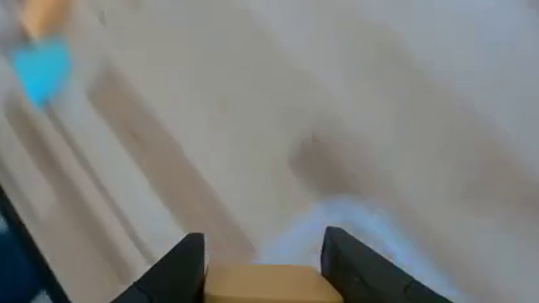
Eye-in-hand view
Please check if the light blue block seen at column 40, row 60's width goes beyond 2 centimeters. Answer yes or no.
=> yes
